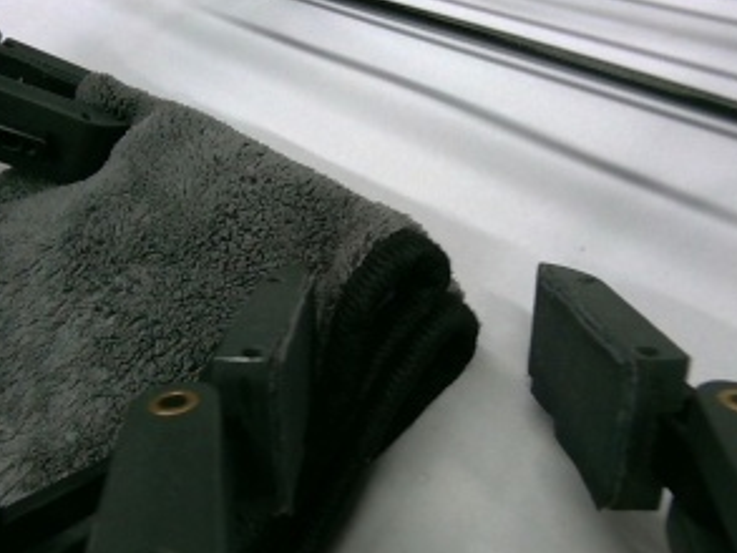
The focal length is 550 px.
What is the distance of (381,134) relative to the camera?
15.8cm

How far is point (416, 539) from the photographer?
0.102 meters

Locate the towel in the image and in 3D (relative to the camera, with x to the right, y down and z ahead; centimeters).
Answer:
(162, 260), at (-4.1, -0.3, 11.1)

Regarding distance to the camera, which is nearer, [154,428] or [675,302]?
[154,428]

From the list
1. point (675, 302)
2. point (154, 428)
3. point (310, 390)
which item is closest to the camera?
point (154, 428)

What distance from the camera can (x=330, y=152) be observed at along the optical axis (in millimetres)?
160

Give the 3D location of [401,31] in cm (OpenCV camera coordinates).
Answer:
(1.1, -8.1, 18.0)

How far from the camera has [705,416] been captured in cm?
6.1

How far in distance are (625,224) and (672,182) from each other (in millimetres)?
16

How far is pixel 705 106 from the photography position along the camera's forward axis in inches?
5.17

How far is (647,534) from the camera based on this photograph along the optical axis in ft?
0.300

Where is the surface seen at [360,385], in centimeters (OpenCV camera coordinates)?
(-0.1, 1.7, 8.8)

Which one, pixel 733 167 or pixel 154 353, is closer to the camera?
pixel 154 353

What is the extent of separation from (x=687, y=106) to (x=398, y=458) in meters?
0.110

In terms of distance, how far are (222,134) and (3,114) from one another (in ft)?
0.227

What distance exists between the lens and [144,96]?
163mm

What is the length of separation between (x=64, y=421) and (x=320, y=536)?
4.9 cm

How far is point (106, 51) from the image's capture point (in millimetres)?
228
